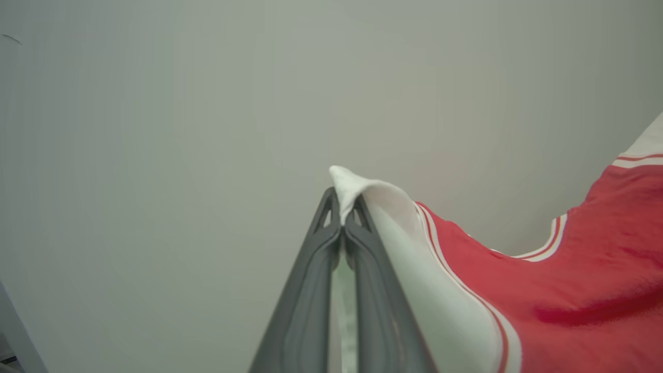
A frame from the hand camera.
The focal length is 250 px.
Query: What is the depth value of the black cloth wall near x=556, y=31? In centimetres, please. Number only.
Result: not in the image
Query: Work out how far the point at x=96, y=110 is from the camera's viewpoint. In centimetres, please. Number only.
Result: 31.9
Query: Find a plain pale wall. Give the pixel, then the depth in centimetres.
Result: x=155, y=130, 33.5 cm
